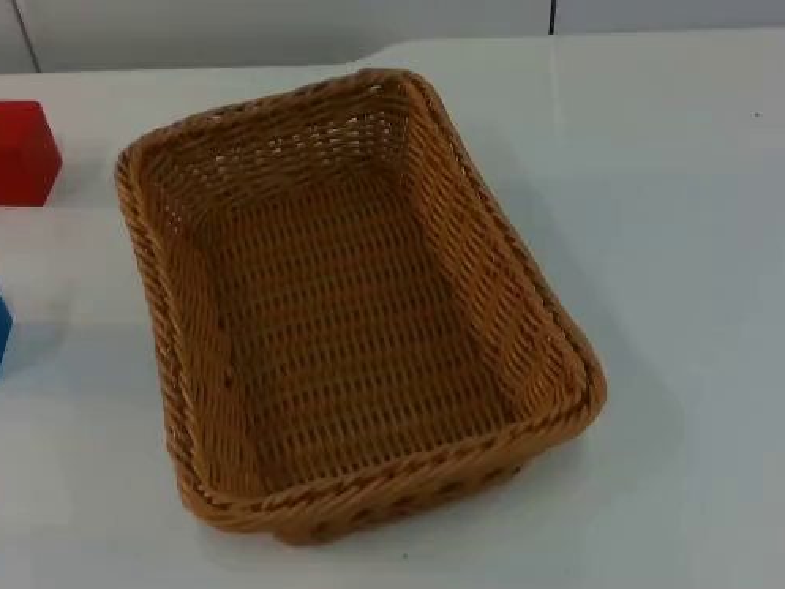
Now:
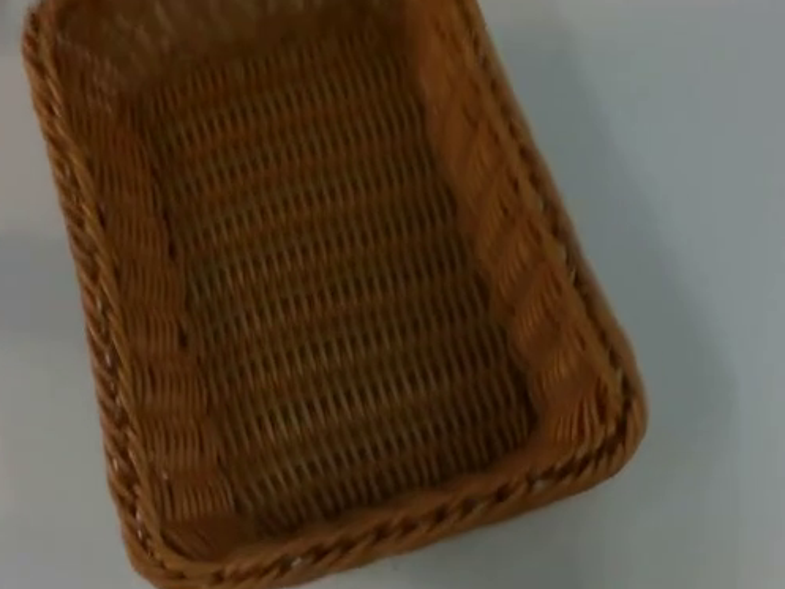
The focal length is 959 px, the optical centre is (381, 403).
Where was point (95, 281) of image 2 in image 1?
[164, 314]
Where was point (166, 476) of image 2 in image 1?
[213, 462]
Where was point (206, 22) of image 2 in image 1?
[253, 173]
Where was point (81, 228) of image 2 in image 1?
[155, 281]
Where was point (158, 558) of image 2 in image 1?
[206, 496]
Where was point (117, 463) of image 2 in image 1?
[176, 434]
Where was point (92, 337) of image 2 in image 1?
[160, 351]
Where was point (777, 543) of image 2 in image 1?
[737, 526]
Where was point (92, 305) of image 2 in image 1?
[160, 329]
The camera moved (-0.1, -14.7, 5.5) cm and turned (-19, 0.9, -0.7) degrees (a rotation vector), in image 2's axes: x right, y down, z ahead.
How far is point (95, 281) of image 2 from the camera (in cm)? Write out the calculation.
In image 1: (164, 314)
Lens distortion: small
Corrected for the turn = (164, 314) rotated by (19, -0.9, 0.7) degrees = (130, -34)
Shift in y = -34 - 281 = -315 px
Pixels from centre = -34 - 403 = -437 px
Depth = (focal length · move down - pixels from centre · move ahead) / shift = (959 · (-14.7) - (-437) · 5.5) / (-315) = (-14097.3 - (-2403.5)) / (-315) = -11693.8 / (-315) = 37.1 cm
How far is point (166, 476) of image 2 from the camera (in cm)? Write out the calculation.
In image 1: (213, 462)
Lens distortion: small
Corrected for the turn = (213, 462) rotated by (19, -0.9, 0.7) degrees = (192, 135)
Shift in y = 135 - 476 = -341 px
Pixels from centre = 135 - 403 = -268 px
Depth = (focal length · move down - pixels from centre · move ahead) / shift = (959 · (-14.7) - (-268) · 5.5) / (-341) = (-14097.3 - (-1474)) / (-341) = -12623.3 / (-341) = 37.0 cm
